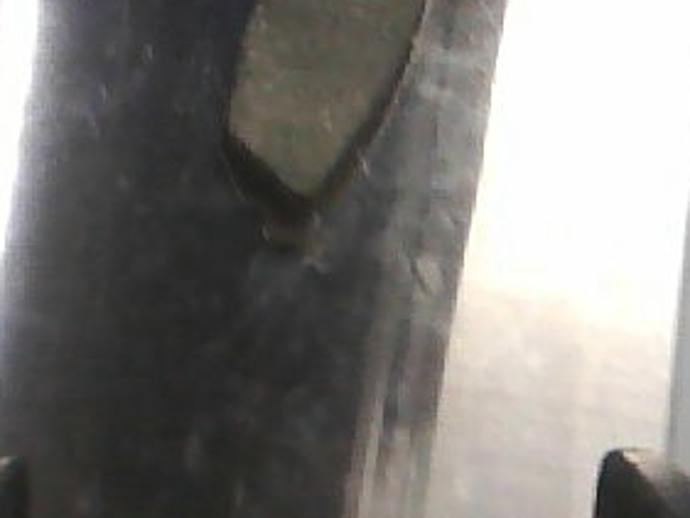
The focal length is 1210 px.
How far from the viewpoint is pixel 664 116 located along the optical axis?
25.5 cm

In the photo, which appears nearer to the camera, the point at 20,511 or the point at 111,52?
the point at 20,511

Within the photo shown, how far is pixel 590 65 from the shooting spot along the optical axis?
0.844ft

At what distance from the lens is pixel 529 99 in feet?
0.842

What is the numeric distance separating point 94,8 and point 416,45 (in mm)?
70

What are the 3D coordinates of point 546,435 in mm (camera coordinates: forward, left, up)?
(245, -40, -35)

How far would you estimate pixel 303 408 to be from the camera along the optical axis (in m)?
0.247

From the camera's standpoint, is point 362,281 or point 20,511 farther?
point 362,281

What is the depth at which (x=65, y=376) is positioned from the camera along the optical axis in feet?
0.812

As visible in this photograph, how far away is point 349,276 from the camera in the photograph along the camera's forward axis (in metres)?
0.251

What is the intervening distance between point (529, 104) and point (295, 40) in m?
0.051

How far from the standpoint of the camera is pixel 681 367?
252 mm

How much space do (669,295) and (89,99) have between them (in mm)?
128

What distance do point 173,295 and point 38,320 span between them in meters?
0.028

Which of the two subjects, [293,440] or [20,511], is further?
[293,440]

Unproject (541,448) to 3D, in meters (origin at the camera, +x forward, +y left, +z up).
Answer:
(0.245, -0.039, -0.038)

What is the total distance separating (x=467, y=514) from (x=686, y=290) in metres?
0.064

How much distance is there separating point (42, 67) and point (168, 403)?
78mm

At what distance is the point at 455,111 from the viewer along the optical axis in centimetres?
25.7

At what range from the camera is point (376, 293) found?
0.250 m

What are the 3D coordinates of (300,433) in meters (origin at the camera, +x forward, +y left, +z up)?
(0.246, 0.009, -0.035)
